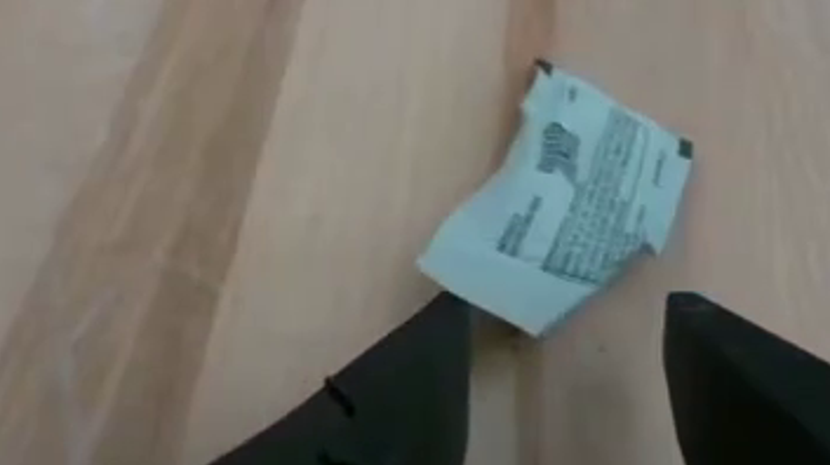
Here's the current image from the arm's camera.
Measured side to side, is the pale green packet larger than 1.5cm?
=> yes
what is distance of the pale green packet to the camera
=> 12.3cm
